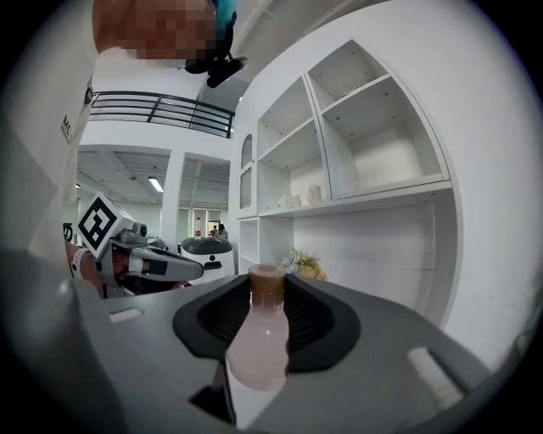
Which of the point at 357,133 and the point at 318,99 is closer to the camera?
the point at 318,99

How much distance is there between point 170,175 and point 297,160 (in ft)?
5.78

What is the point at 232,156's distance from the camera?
1.92 m

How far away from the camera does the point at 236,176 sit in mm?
1668

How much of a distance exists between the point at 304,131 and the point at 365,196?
1.176ft

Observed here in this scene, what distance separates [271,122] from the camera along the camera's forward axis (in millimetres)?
729

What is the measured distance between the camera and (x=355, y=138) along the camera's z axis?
452 mm

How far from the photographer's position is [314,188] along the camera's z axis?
0.48 m

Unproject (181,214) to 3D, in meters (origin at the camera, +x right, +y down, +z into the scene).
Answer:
(-3.916, -0.015, 5.020)

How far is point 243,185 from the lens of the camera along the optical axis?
82.4 centimetres

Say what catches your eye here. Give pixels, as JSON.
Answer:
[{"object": "small container", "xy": [256, 339]}]

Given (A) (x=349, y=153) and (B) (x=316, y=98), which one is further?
(A) (x=349, y=153)

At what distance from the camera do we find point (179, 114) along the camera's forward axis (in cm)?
163.1

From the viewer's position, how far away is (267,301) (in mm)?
95

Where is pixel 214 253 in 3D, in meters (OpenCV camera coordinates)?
(-0.524, 0.368, 1.109)

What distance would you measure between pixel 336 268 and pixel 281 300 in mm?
572

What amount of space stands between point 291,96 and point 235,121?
1904 mm
